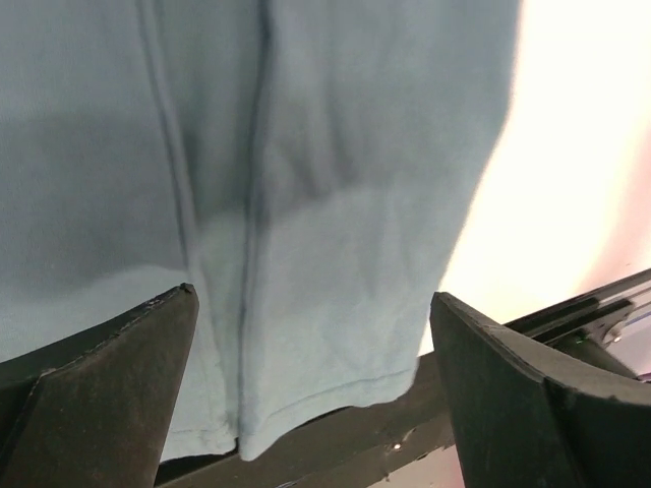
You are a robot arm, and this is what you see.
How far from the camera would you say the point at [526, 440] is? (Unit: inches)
3.0 inches from the camera.
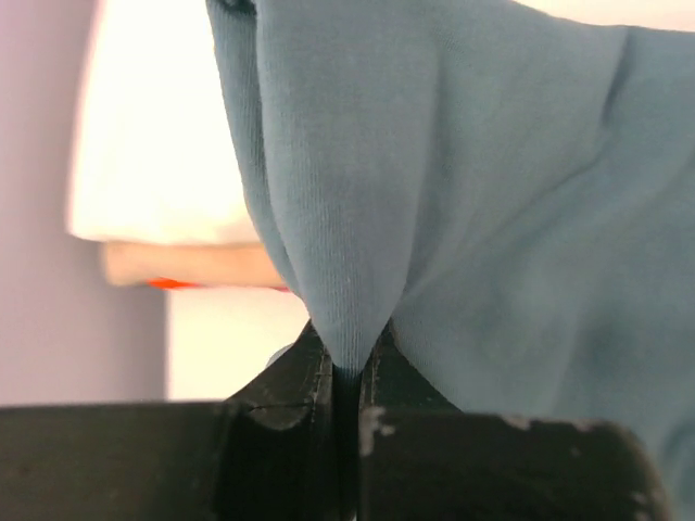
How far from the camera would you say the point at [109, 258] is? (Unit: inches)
16.2 inches from the camera.
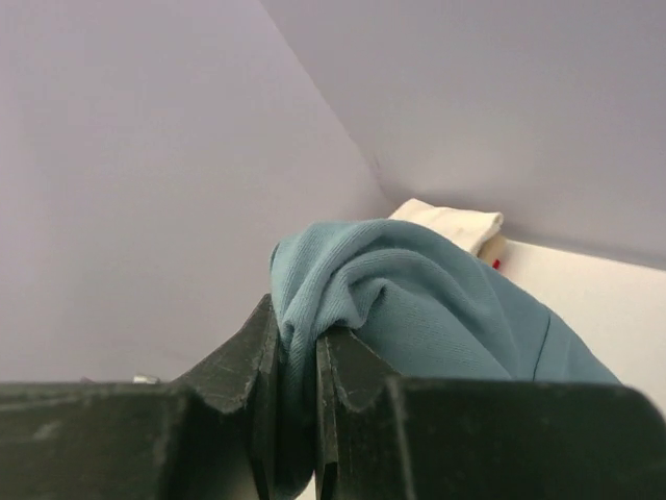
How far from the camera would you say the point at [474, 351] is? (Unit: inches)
5.1 inches from the camera.
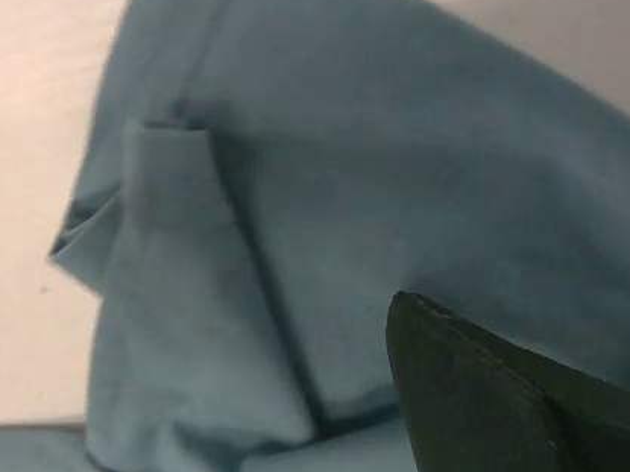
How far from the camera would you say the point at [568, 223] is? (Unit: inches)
5.8 inches from the camera.
